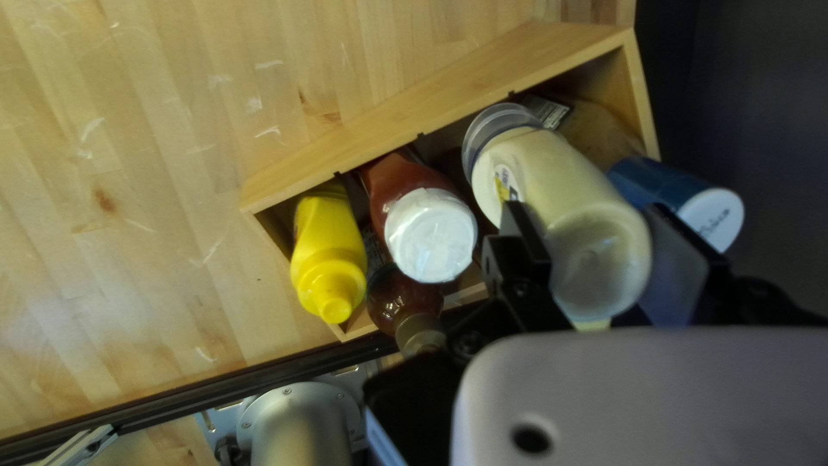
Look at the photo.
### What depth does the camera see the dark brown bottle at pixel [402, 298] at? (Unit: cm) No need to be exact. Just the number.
31

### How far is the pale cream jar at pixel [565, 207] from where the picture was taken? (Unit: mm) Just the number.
145

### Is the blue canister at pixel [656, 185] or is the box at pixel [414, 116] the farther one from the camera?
box

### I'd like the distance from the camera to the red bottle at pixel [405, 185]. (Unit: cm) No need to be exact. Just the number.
27

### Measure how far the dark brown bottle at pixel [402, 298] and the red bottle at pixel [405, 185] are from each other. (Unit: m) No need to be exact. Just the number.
0.08

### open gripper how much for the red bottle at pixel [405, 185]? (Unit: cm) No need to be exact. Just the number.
5

